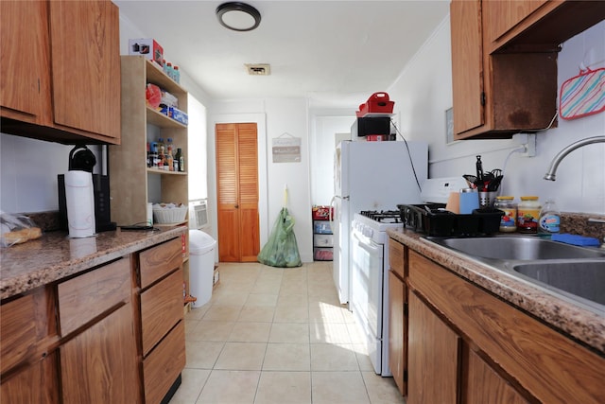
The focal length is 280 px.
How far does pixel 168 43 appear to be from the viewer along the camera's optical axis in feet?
8.33

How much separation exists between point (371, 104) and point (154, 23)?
198 centimetres

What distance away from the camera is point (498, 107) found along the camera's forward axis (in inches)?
50.8

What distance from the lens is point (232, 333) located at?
7.24 feet

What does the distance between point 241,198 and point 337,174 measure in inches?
73.2

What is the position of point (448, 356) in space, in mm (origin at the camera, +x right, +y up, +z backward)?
(482, -508, -921)

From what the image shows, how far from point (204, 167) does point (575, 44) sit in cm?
376

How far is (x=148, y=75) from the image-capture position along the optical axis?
6.75 feet

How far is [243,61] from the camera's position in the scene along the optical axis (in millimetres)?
2928

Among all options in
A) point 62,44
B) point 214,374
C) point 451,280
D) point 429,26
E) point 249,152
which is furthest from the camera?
point 249,152

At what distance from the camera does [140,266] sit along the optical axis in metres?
1.22

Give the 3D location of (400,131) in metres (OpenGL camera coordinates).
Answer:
(1.21, 0.86, -3.45)

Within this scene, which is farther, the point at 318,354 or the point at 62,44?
the point at 318,354

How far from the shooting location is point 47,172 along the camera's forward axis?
5.00ft

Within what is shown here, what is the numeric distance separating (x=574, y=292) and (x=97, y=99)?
2.11 metres

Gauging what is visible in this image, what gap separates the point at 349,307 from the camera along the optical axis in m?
2.62

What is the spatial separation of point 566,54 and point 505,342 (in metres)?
1.32

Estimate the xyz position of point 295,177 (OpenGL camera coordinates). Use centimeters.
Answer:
(-11, 37, -423)

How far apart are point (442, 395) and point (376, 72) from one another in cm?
319

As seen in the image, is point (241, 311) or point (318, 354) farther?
point (241, 311)

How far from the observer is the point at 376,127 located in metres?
2.76

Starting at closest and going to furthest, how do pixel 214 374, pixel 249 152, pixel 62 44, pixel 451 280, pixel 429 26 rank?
1. pixel 451 280
2. pixel 62 44
3. pixel 214 374
4. pixel 429 26
5. pixel 249 152

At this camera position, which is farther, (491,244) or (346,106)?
(346,106)
